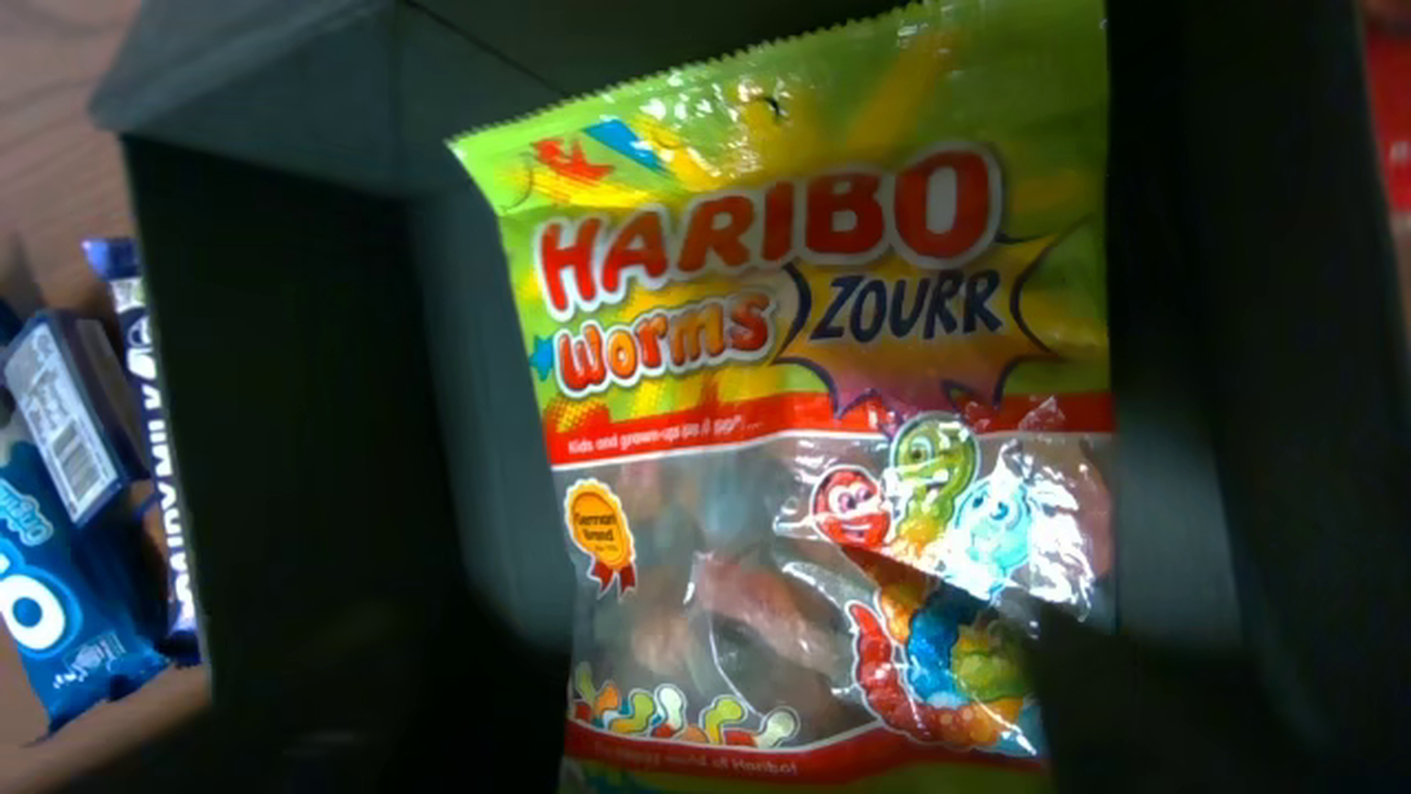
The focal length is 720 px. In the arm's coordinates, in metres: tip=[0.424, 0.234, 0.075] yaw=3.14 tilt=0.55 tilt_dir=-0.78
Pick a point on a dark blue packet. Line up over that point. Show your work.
Dark blue packet: pixel (115, 261)
Going straight down, the gripper lands at: (816, 547)
Gap right in the picture ≈ -0.236 m
Gap up in the picture ≈ 0.072 m
Picture right, in the arm's axes = (cos(yaw), sin(yaw)) = (cos(3.14), sin(3.14)) = (-1.000, 0.002)
Picture up, in the arm's axes = (-sin(yaw), cos(yaw)) = (-0.002, -1.000)
Move = gap right × picture right + gap up × picture up = -0.236 × (-1.000, 0.002) + 0.072 × (-0.002, -1.000) = (0.236, -0.072) m
Target = tip + move = (0.424, 0.234) + (0.236, -0.072) = (0.660, 0.162) m
Distance to move = √(0.236² + (-0.072)²) = 0.247 m
Lined up to begin with (within 0.02 m)? 0.247 ≥ 0.02, so no
